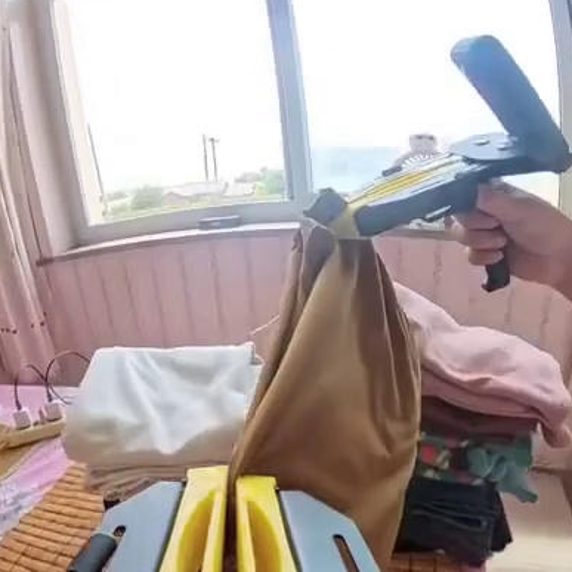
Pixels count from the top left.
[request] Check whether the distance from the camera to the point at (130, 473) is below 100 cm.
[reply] Yes
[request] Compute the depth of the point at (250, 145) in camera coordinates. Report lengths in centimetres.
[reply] 180.5 cm
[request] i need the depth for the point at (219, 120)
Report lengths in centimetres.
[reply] 181.2 cm
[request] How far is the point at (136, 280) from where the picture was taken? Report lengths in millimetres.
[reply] 1788 mm
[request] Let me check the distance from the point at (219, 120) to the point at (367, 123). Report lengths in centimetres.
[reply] 60.1 cm
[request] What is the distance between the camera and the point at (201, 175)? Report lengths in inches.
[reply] 74.6 in
